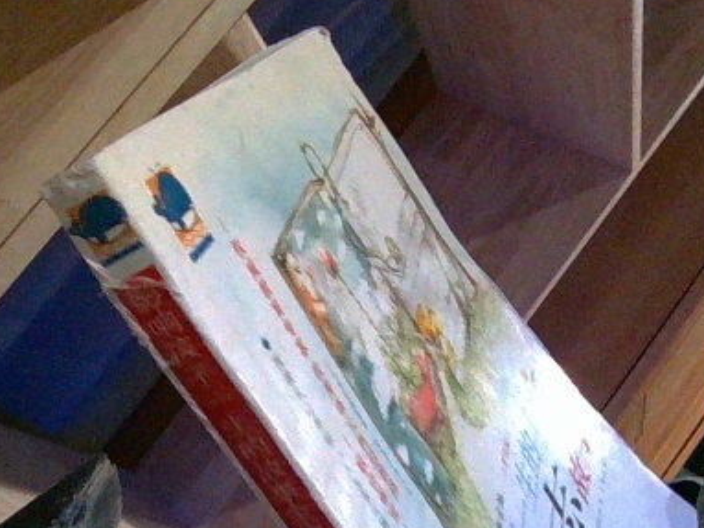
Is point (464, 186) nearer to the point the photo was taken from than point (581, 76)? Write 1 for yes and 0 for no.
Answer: 0
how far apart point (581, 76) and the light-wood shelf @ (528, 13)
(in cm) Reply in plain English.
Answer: Taking depth into account, point (581, 76) and the light-wood shelf @ (528, 13) are 8.4 centimeters apart.
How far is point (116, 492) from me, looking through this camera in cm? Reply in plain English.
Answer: From where the picture was taken, point (116, 492) is about 10.1 centimeters away.
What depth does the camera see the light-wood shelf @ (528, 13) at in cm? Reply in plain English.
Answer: Measured from the camera, the light-wood shelf @ (528, 13) is 75.1 centimeters away.
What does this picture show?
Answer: A worn paperback book with a red and white spine and an illustrated cover with Chinese writing is tilted in front of wooden shelving, with something dark blue behind it.
